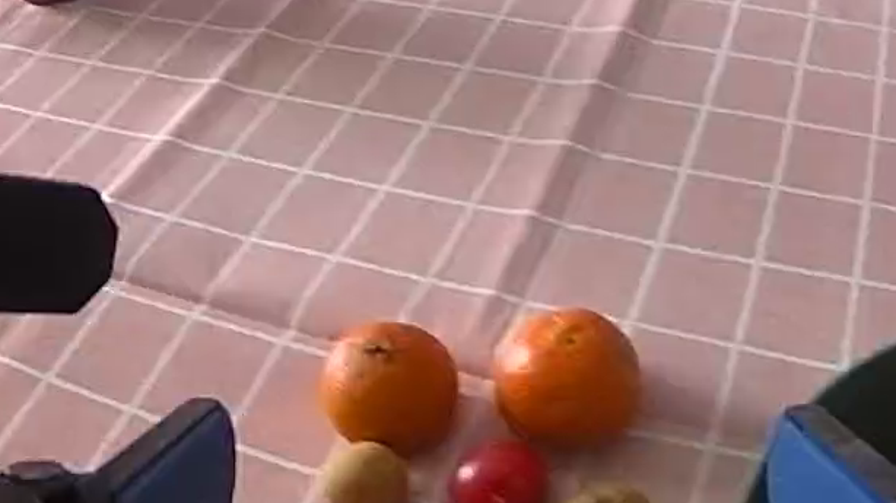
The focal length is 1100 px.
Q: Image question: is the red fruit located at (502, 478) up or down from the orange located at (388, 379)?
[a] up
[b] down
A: [b] down
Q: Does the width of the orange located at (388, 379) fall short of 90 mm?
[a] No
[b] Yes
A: [b] Yes
